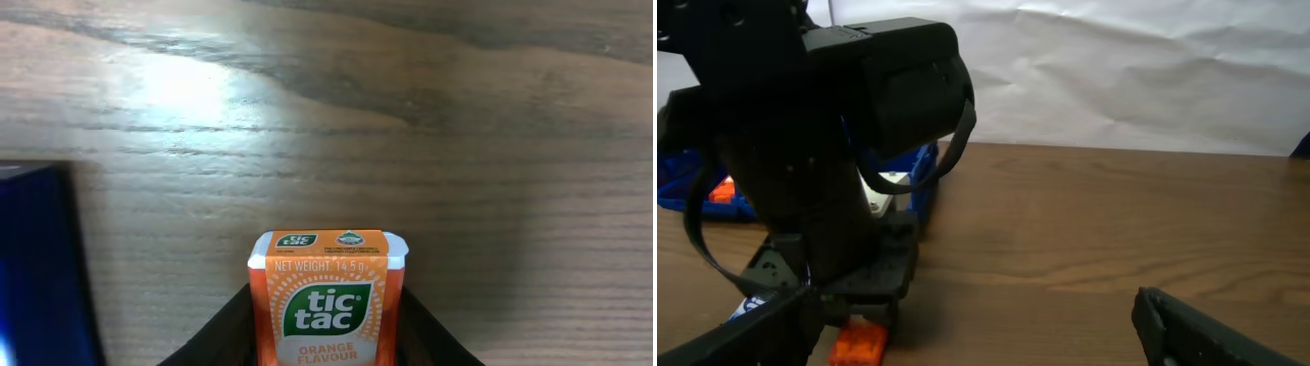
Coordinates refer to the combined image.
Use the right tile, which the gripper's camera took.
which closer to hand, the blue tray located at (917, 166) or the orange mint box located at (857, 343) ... orange mint box
